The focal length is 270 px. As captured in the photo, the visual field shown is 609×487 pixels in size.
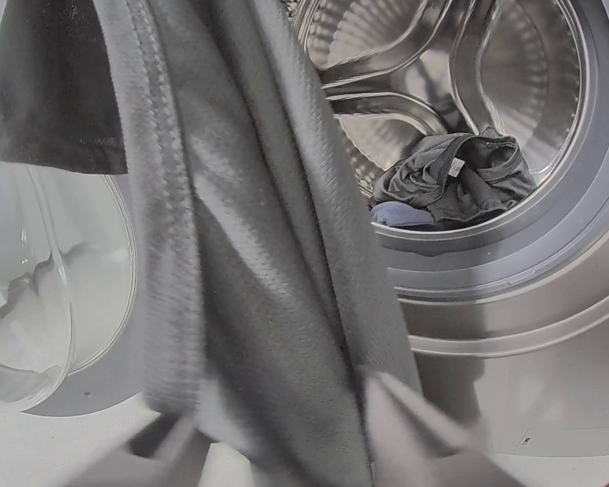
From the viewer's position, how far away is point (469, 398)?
0.249 metres

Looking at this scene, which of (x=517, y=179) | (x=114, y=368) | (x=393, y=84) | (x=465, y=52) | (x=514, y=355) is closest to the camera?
(x=514, y=355)

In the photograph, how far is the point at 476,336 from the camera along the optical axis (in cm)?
21.1

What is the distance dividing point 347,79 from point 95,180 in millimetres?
421

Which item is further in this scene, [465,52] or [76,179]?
[465,52]

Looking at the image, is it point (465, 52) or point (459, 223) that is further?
point (465, 52)

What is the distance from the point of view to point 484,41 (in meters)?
0.284

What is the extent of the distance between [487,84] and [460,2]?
0.428 feet

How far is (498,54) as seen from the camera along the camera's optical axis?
0.936 ft

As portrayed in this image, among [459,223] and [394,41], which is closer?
[459,223]

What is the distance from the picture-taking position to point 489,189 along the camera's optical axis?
0.241 meters

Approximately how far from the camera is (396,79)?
1.243 ft

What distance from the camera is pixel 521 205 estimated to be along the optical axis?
0.203 meters

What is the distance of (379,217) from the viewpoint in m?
0.314

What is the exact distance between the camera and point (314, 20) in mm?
369

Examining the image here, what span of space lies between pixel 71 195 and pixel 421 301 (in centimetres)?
34.2

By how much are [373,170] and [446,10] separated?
1.001 ft

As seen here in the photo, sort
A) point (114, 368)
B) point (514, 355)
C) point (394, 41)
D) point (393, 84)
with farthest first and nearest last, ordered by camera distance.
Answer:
point (393, 84) → point (394, 41) → point (114, 368) → point (514, 355)

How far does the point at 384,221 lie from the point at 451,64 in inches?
10.62

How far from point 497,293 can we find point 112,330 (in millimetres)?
367

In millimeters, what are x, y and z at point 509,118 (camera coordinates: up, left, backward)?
(184, -314, -325)

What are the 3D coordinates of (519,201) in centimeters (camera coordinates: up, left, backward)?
(3.7, -20.6, -21.6)

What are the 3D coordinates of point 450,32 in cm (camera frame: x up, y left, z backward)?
(30.3, -21.8, -29.6)
